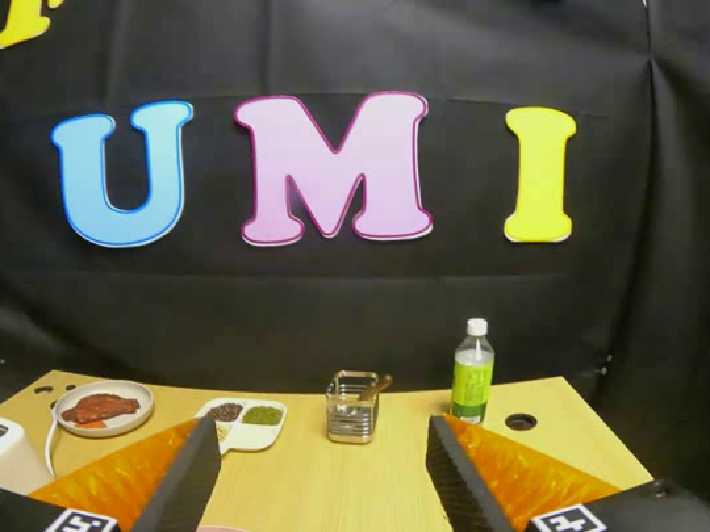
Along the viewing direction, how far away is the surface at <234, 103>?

73.7 cm

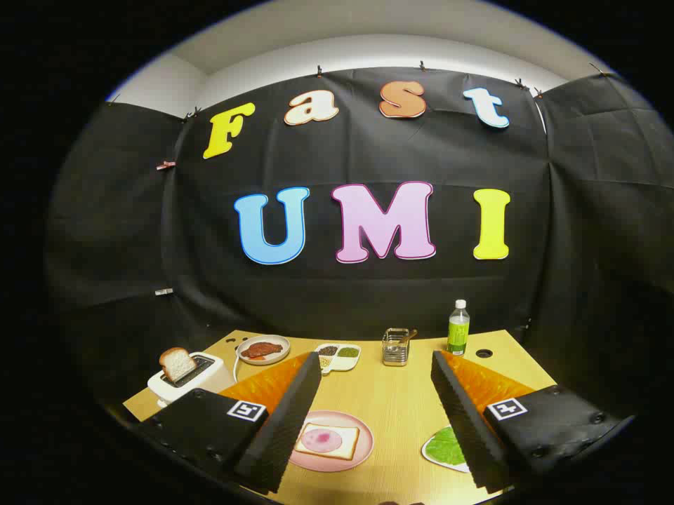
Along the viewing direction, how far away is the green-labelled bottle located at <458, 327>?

55.1 cm

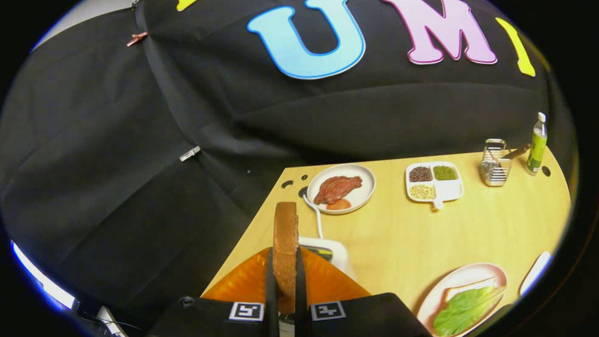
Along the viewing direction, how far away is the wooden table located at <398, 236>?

38.1 cm

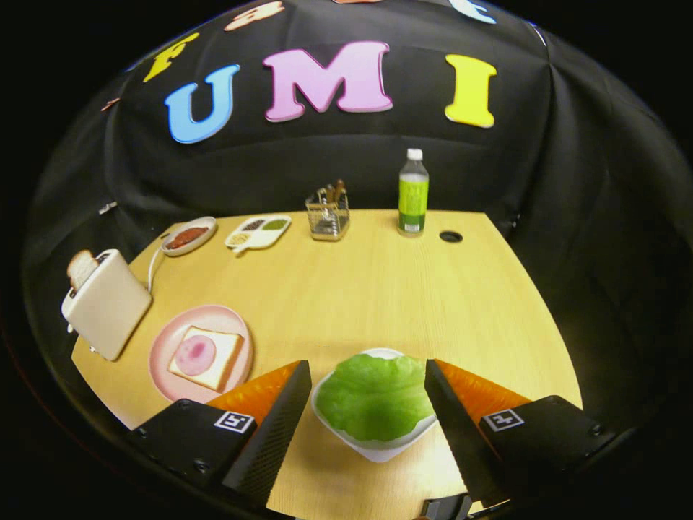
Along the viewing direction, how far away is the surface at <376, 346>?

29.4 cm

